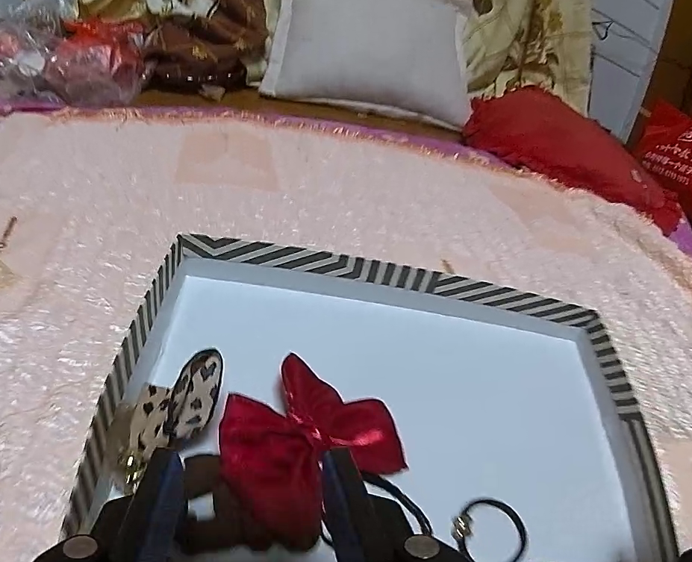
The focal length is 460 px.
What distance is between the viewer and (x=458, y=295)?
0.33 m

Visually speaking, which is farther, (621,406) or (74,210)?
(74,210)

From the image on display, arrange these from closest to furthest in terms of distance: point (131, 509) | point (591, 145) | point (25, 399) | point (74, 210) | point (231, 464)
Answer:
point (131, 509)
point (231, 464)
point (25, 399)
point (74, 210)
point (591, 145)

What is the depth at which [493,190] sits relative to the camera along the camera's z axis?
54.7 cm

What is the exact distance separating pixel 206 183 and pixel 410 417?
0.969 feet

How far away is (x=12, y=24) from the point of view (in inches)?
23.28

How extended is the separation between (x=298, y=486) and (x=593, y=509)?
20.2 centimetres

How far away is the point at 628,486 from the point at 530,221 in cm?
32.8

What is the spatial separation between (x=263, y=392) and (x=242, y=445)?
70mm

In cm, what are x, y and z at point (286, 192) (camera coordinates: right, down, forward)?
(-5.6, -8.7, 43.9)

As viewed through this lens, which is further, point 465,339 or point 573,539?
point 465,339

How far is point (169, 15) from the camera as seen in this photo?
69.3 centimetres

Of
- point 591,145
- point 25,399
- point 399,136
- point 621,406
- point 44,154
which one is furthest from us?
point 591,145

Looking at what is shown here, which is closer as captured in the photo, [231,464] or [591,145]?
[231,464]

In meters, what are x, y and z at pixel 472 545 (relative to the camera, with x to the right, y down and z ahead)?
(0.073, 0.134, 0.206)

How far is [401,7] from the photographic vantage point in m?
0.84

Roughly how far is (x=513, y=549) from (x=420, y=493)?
6.5 cm

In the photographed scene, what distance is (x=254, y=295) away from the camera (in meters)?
0.31

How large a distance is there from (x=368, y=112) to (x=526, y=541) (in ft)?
2.43

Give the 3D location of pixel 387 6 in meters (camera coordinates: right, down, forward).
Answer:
(0.111, -0.566, 0.826)

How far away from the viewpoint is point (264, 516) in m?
0.17

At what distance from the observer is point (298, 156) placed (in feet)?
1.65

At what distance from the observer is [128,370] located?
21.4cm
